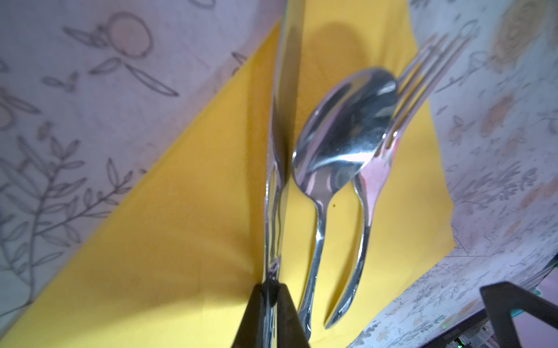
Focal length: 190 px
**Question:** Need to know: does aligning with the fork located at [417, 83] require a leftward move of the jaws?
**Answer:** No.

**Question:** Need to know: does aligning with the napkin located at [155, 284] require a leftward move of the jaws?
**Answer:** Yes.

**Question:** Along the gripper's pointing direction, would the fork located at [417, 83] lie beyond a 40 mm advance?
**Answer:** No.

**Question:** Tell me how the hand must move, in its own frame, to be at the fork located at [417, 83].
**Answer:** 58 mm right, 86 mm up and 22 mm forward.

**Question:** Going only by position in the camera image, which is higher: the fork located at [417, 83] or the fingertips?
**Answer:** The fork located at [417, 83].

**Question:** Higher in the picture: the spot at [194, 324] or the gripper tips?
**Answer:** The gripper tips.

